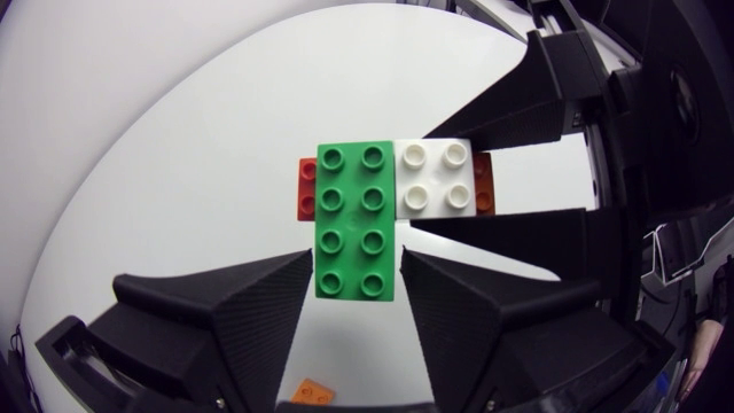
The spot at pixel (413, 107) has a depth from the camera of 384 mm.
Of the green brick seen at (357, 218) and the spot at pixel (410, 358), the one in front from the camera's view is the green brick seen at (357, 218).
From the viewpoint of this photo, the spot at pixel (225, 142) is 352 mm away.
